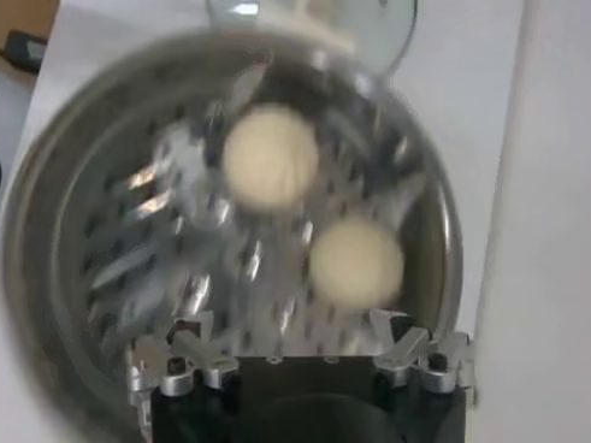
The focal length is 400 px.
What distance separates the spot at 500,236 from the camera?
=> Approximately 55.2 centimeters
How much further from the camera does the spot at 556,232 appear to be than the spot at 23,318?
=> Approximately 26.6 centimeters
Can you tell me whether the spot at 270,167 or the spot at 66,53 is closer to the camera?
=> The spot at 270,167
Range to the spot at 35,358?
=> Approximately 22.0 centimeters
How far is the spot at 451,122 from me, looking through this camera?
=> Approximately 54.9 centimeters
